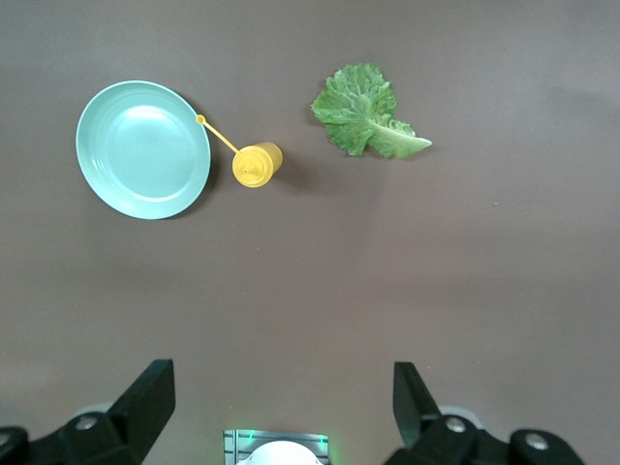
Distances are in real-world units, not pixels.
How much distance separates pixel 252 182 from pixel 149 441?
33.1 cm

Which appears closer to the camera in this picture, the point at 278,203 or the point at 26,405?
the point at 278,203

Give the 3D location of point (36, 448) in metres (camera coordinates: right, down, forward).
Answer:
(-0.075, 0.058, 0.102)

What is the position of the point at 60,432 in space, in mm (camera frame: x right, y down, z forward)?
(-69, 54, 102)

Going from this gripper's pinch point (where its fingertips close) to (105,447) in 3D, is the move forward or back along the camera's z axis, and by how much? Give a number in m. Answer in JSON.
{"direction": "back", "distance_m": 0.070}

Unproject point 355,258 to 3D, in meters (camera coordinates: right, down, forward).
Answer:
(0.069, 0.039, 0.606)

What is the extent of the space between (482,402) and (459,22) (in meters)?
0.624

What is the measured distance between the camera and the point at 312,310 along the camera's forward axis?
2.070 feet

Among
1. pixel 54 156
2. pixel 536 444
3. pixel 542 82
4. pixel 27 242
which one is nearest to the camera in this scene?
pixel 536 444

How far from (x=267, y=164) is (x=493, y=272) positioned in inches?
16.32

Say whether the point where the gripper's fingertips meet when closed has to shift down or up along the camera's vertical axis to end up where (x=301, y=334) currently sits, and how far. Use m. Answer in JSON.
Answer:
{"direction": "down", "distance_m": 0.113}

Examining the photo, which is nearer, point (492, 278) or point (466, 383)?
point (492, 278)

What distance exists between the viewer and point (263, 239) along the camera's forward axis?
60.2cm

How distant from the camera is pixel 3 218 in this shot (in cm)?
60.2

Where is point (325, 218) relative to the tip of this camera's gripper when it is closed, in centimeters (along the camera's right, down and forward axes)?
(3.1, -8.4, 42.7)

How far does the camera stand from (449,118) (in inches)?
21.58

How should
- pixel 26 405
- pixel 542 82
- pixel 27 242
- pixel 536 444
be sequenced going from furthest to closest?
1. pixel 26 405
2. pixel 27 242
3. pixel 542 82
4. pixel 536 444

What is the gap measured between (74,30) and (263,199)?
0.358 meters

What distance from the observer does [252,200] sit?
0.586 m

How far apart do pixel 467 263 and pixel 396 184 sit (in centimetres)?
17.6

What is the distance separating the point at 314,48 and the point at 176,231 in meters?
0.347

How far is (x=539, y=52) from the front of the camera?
52.3 cm

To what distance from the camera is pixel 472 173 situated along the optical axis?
0.568m

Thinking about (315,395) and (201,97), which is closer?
(201,97)

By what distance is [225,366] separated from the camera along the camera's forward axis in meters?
0.663

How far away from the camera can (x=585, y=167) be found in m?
0.561

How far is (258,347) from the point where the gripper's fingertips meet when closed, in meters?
0.513
